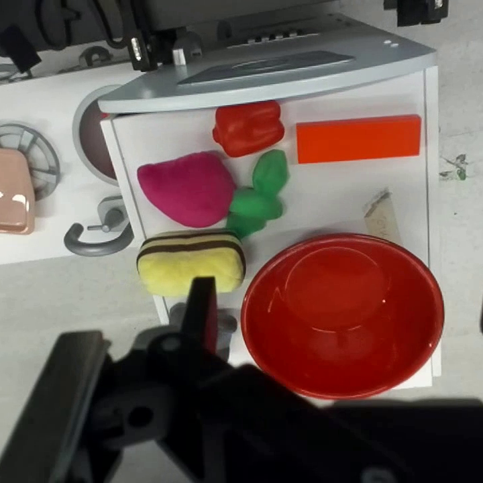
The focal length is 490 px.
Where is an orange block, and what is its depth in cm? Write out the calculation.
Location: (373, 138)
Edge pixels: (297, 143), (420, 134)
Size in pixels = √((420 - 297)² + (143 - 134)²) = 123 px
Actual size ≈ 8.9 cm
Distance from the camera = focal length × actual size / size in pixels = 490 × 8.9 / 123 = 35.5 cm
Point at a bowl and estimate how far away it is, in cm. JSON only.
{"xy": [343, 300], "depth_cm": 44.0}
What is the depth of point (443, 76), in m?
1.12
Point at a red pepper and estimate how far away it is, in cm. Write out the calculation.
Location: (247, 129)
Edge pixels: (212, 134), (281, 125)
Size in pixels = √((281 - 212)² + (134 - 125)²) = 70 px
Actual size ≈ 4.9 cm
Distance from the camera = focal length × actual size / size in pixels = 490 × 4.9 / 70 = 34.3 cm
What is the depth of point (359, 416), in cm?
8.9
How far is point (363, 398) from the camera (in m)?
0.42
